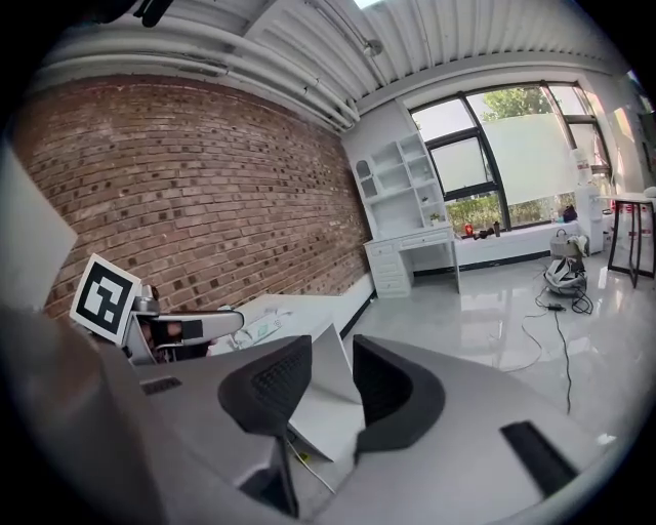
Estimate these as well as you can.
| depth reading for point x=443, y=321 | 1.13 m |
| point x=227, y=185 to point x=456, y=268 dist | 2.15 m |
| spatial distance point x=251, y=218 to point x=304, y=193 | 0.62 m |
